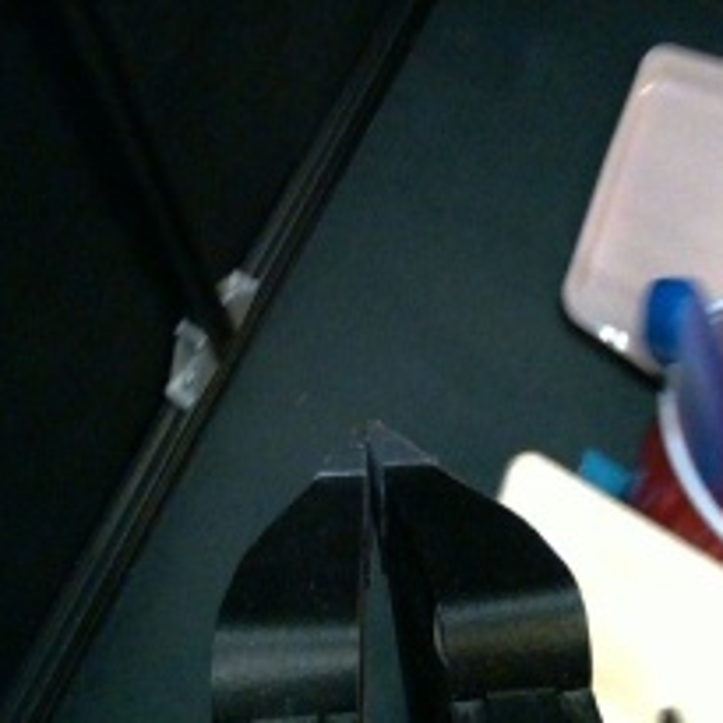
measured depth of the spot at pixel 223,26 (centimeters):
28.8
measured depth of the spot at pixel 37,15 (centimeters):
20.7
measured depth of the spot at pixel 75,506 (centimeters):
30.3
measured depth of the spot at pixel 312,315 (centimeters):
37.7
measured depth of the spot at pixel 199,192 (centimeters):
31.0
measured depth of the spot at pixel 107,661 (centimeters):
30.7
